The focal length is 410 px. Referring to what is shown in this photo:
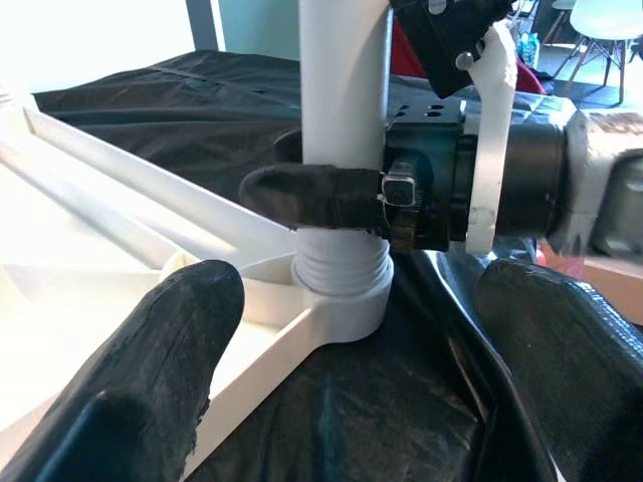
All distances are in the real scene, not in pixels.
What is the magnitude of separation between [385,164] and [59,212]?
266mm

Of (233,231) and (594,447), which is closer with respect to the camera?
(594,447)

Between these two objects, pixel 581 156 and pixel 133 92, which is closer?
pixel 581 156

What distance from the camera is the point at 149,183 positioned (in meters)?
0.30

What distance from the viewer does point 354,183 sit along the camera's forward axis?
0.512 feet

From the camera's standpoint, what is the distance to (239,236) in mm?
232

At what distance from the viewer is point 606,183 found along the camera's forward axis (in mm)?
139

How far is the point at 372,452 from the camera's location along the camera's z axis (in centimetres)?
16.8

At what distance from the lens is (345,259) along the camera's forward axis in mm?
193

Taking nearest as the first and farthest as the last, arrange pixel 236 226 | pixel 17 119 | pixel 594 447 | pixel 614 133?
1. pixel 594 447
2. pixel 614 133
3. pixel 236 226
4. pixel 17 119

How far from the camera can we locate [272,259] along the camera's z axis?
19.3 cm

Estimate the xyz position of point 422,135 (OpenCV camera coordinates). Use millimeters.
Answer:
(37, -42, 158)

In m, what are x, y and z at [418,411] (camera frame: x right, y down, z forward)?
(0.041, 0.076, 0.181)

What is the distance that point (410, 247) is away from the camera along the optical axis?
0.531 ft

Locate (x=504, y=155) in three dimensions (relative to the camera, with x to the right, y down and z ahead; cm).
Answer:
(6.6, -3.2, 15.0)

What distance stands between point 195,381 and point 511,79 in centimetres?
12.6

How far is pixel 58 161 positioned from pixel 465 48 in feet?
1.17

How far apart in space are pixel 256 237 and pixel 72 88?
51.1cm

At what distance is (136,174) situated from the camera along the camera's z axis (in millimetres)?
309

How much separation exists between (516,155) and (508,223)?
27 millimetres

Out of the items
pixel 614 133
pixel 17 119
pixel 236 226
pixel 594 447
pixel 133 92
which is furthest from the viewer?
pixel 133 92

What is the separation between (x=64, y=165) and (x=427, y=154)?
0.33 meters

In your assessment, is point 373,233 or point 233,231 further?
point 233,231
